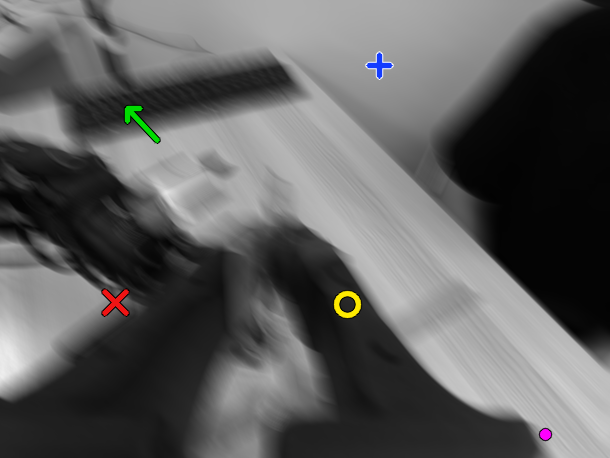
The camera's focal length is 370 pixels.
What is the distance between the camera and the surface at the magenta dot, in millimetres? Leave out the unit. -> 390
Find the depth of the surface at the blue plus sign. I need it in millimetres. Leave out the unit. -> 825
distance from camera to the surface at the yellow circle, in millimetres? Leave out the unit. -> 80
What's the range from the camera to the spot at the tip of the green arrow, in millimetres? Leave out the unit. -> 660
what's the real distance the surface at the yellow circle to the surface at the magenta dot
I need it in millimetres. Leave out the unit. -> 442
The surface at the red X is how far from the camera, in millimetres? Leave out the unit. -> 449
